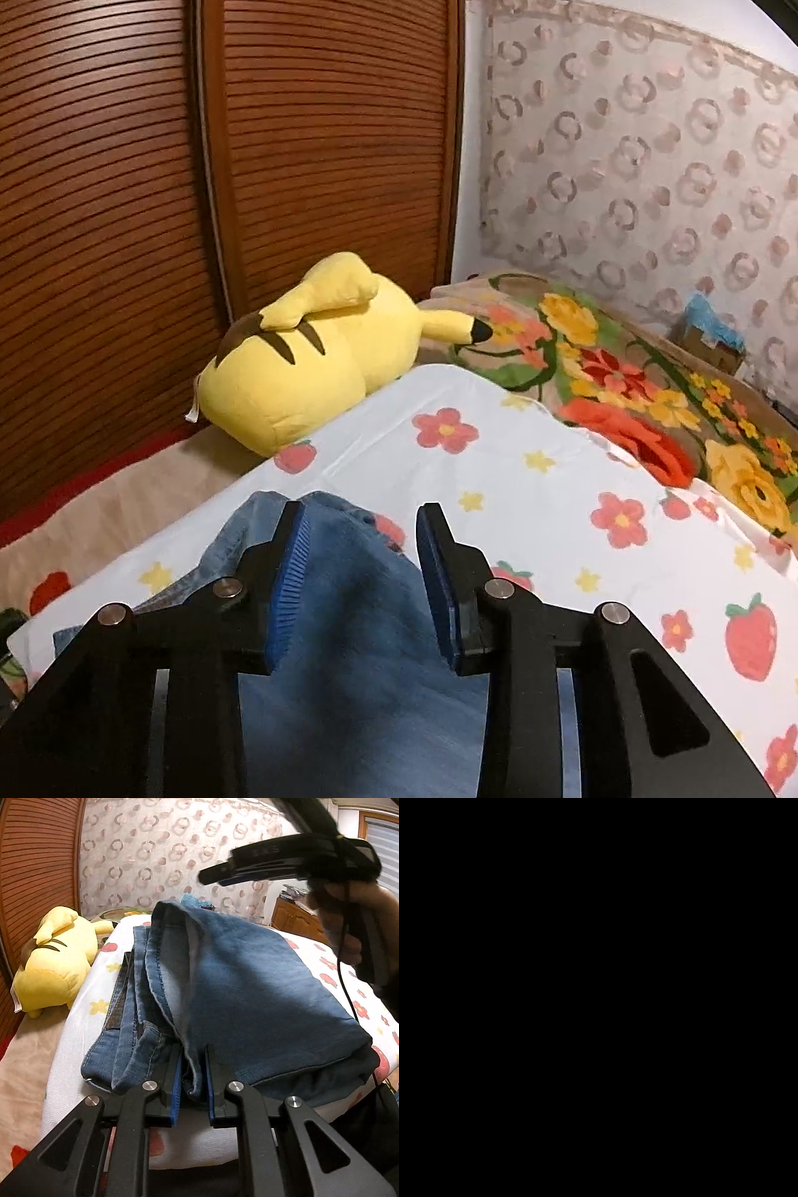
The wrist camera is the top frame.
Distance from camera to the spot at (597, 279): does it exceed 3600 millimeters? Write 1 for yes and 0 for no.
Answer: 0
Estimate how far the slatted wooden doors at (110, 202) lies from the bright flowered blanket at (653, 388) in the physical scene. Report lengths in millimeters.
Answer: about 1234 millimeters
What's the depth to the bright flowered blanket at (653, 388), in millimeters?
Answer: about 932 millimeters
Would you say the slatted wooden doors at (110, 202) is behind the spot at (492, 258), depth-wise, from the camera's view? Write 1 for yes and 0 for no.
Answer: 0
